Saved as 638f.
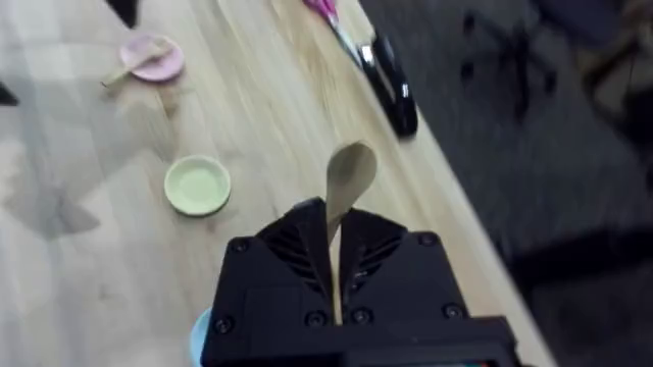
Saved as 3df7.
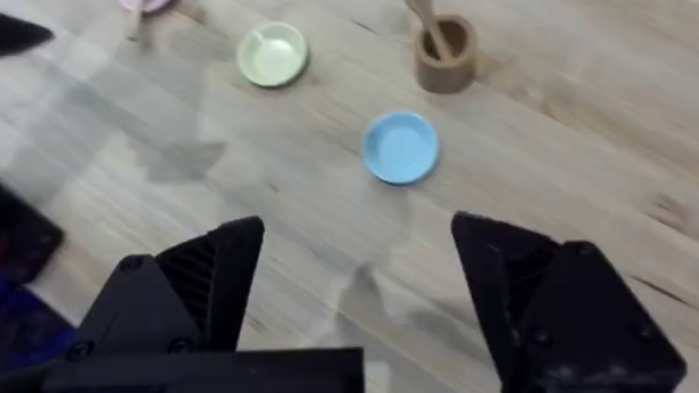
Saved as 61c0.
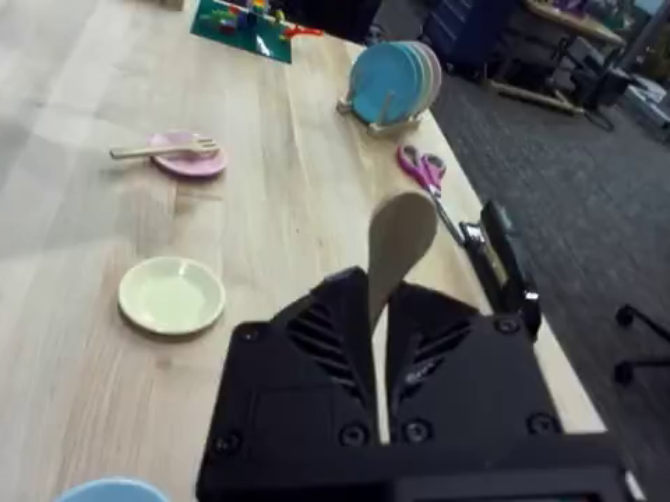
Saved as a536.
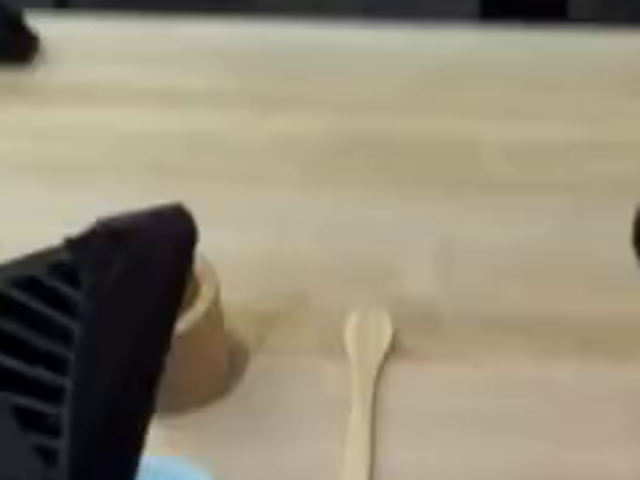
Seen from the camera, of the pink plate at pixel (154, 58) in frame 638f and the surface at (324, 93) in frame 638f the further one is the surface at (324, 93) in frame 638f.
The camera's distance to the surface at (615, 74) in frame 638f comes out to 231 cm.
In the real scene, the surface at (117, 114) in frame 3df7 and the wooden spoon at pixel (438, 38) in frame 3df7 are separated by 38 cm, point to point.
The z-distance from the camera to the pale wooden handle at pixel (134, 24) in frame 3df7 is 50 cm.
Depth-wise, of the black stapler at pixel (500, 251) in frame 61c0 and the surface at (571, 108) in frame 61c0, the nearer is the black stapler at pixel (500, 251) in frame 61c0.
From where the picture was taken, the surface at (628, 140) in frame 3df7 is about 41 cm away.
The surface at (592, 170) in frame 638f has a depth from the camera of 216 cm.
